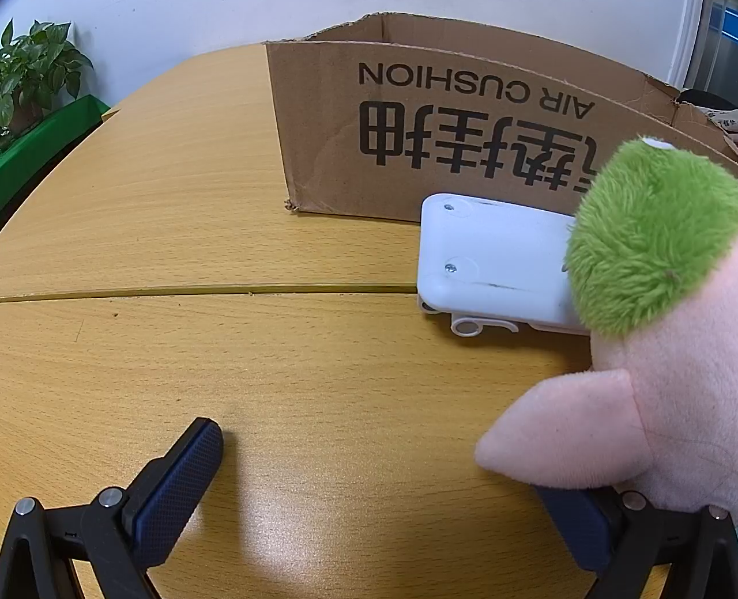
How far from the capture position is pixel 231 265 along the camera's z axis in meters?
0.17

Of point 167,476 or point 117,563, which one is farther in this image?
point 167,476

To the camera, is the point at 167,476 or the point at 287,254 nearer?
the point at 167,476

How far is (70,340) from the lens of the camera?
0.14 m

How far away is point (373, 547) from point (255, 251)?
147mm

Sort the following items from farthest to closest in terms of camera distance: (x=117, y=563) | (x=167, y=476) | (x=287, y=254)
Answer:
(x=287, y=254) → (x=167, y=476) → (x=117, y=563)

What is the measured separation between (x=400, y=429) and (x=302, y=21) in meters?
0.85

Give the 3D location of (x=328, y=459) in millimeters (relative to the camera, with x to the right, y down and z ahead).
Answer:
(-14, 56, 114)

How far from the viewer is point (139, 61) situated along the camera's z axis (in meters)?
0.57

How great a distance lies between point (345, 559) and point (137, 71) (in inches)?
38.89

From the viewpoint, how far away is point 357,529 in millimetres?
99

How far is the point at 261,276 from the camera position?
0.544 feet

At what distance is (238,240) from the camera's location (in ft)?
0.60

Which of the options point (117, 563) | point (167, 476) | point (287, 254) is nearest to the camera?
point (117, 563)

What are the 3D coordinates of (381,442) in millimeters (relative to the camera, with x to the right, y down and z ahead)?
(5, 50, 118)

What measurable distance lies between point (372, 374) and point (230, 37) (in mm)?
848

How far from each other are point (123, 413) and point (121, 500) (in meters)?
0.07

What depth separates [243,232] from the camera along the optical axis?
0.19m

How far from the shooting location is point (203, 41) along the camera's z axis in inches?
23.07

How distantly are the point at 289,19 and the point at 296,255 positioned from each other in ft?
2.48

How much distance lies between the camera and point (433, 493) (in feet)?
0.35

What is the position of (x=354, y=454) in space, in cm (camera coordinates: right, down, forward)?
(-0.5, 5.4, 11.5)
